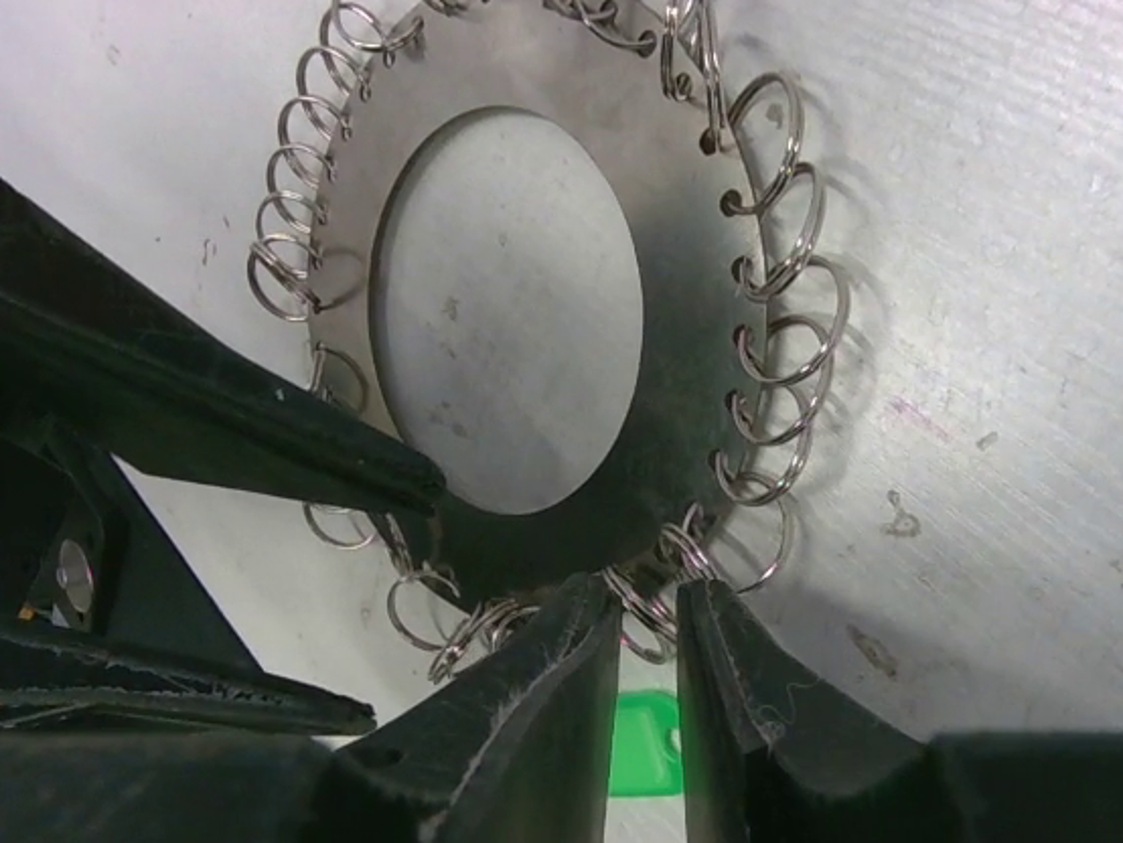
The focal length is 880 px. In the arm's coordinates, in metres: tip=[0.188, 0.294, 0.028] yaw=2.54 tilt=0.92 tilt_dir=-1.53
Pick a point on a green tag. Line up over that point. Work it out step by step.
Green tag: pixel (647, 710)
Spot straight below the gripper: (722, 563)
Gap right in the picture ≈ -0.017 m
Gap up in the picture ≈ -0.035 m
Picture right, in the arm's axes = (cos(yaw), sin(yaw)) = (cos(2.54), sin(2.54)) = (-0.824, 0.566)
Picture up, in the arm's axes = (-sin(yaw), cos(yaw)) = (-0.566, -0.824)
Move = gap right × picture right + gap up × picture up = -0.017 × (-0.824, 0.566) + (-0.035) × (-0.566, -0.824) = (0.034, 0.019) m
Goal = tip + move = (0.188, 0.294) + (0.034, 0.019) = (0.222, 0.313) m
Length of the move = √(0.034² + 0.019²) = 0.039 m
Lined up already (within 0.02 m)? 0.039 ≥ 0.02, so no
